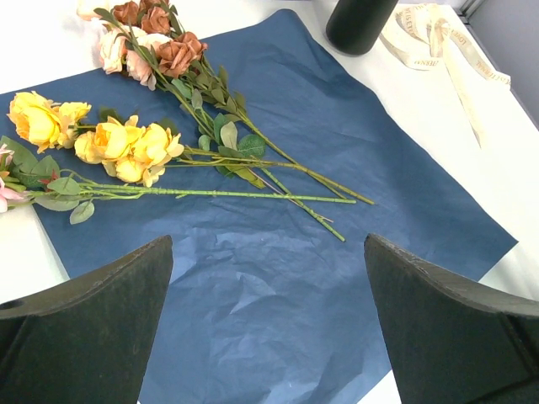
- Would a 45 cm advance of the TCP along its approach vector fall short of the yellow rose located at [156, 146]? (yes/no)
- no
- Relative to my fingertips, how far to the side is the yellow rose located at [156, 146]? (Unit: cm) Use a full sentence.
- For the fingers to line up with the yellow rose located at [156, 146], the hand should shift 12.7 cm to the left.
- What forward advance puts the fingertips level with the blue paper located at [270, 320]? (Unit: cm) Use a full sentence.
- Looking down the gripper's axis, the fingertips are behind the blue paper by 5.7 cm.
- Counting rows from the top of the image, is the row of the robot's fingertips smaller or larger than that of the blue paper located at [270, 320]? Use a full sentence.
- The row number is smaller for the robot's fingertips.
